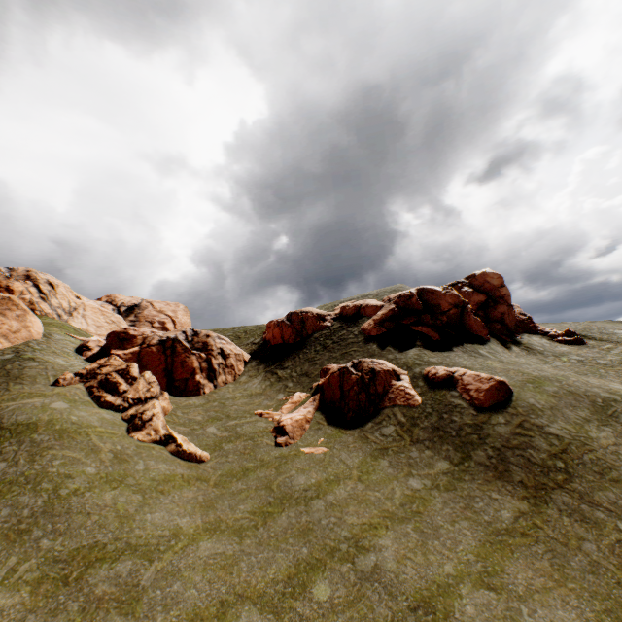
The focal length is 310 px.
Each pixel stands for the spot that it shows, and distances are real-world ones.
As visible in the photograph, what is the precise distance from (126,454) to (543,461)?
1981 centimetres

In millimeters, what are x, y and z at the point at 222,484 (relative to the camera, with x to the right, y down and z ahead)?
(-4278, 8345, 14961)

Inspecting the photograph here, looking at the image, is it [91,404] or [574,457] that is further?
[91,404]

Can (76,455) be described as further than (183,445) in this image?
No

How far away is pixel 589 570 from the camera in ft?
33.7

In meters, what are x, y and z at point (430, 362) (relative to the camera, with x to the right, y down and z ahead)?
(8.74, 3.82, 22.84)

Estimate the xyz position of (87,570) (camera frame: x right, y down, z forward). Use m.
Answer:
(-7.12, 8.27, 9.93)

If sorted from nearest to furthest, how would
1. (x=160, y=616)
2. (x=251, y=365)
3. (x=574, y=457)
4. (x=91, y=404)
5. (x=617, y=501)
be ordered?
(x=160, y=616)
(x=617, y=501)
(x=574, y=457)
(x=91, y=404)
(x=251, y=365)

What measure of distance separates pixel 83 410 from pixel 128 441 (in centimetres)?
338

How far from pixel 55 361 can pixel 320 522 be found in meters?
22.4

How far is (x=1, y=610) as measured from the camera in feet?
27.9

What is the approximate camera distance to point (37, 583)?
9.28 metres

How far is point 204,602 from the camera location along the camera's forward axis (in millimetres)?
9508

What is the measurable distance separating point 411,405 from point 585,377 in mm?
14728

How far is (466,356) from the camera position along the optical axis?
24312 millimetres

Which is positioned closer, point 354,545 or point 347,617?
point 347,617

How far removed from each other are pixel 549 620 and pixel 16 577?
15.7 metres

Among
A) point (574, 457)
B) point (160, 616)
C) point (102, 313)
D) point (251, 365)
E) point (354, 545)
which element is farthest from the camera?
point (102, 313)

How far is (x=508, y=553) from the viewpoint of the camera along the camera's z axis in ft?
36.3

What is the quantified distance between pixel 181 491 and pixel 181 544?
3.01m

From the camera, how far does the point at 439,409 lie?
1872 cm

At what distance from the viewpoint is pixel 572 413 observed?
17.2 m

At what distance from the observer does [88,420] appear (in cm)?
1627
